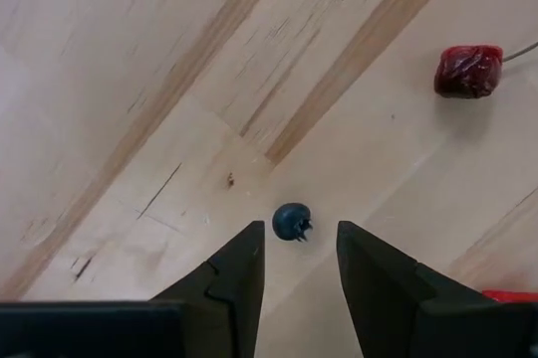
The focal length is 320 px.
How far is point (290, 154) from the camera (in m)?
0.12
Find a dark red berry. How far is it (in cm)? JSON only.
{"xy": [469, 70], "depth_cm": 10.4}
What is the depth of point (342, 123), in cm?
12.3
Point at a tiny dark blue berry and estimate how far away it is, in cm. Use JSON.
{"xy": [292, 221], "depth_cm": 12.3}
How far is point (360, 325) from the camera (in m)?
0.09
